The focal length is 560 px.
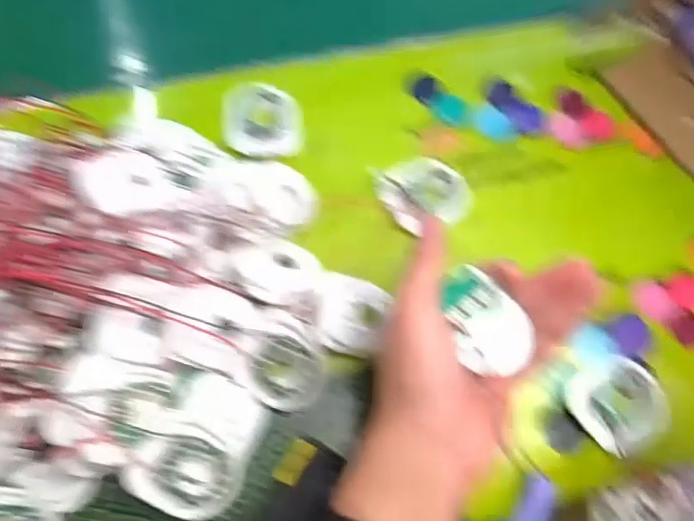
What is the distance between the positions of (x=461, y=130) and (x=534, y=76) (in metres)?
0.08

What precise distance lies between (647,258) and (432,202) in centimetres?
15.6

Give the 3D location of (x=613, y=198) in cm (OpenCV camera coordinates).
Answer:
(19.7, -4.6, 42.9)

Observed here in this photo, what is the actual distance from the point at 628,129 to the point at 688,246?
0.10 metres

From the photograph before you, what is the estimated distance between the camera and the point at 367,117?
16.80 inches

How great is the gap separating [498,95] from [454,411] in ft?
0.88

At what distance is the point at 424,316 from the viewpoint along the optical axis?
30.2 centimetres

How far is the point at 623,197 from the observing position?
429mm

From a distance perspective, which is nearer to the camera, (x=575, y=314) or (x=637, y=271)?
(x=575, y=314)

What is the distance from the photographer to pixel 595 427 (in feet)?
1.15

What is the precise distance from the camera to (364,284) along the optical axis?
35.9 cm

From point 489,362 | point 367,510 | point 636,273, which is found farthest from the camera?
point 636,273

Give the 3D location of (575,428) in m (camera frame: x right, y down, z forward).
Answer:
(0.138, 0.102, 0.350)

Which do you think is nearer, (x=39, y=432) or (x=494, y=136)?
(x=39, y=432)

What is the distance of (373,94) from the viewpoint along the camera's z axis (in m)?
0.44

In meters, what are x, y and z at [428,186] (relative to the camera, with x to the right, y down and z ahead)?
(0.057, -0.052, 0.400)

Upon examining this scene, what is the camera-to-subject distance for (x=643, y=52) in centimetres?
49.9

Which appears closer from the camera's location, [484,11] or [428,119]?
[428,119]

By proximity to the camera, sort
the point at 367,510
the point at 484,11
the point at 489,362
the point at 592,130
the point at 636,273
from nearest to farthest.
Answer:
the point at 367,510 → the point at 489,362 → the point at 636,273 → the point at 592,130 → the point at 484,11

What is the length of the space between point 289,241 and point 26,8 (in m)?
0.92

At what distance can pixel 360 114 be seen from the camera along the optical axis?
0.43 m

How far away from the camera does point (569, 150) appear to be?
1.444 feet

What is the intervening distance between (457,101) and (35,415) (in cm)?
35.9
